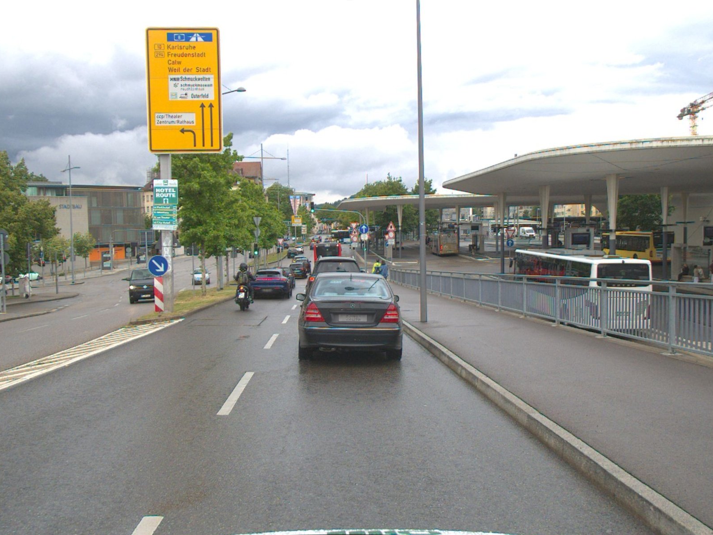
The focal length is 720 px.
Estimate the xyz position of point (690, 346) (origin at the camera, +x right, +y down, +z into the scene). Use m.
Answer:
(4.55, 1.03, 9.88)

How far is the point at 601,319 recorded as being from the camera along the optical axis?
13.1m

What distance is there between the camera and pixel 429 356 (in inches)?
482

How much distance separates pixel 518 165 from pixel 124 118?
74.4 ft

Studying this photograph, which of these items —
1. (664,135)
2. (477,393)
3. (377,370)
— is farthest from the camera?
(664,135)

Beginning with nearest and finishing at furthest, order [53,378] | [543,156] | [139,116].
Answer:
[53,378] → [139,116] → [543,156]

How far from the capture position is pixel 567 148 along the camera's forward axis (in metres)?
32.9

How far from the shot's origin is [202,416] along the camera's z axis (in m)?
7.29

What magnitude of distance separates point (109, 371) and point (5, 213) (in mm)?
46651

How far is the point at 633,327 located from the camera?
38.7 ft

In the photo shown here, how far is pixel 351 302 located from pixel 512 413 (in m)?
3.78

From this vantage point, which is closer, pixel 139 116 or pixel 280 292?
pixel 139 116

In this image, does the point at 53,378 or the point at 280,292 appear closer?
the point at 53,378

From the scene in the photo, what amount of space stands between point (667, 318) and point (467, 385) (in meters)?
3.45

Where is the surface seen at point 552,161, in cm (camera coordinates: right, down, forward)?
(946, -486, 3483)

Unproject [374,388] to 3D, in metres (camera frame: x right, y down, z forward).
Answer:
(0.22, 1.45, 9.05)

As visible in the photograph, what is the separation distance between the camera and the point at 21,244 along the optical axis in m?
51.6

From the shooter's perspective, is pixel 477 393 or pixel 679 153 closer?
pixel 477 393

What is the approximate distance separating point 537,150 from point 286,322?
20254 mm

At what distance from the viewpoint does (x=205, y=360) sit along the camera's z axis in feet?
38.7

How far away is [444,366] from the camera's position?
11.2 m

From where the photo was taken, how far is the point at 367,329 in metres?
10.8

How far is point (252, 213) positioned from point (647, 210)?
4779 centimetres
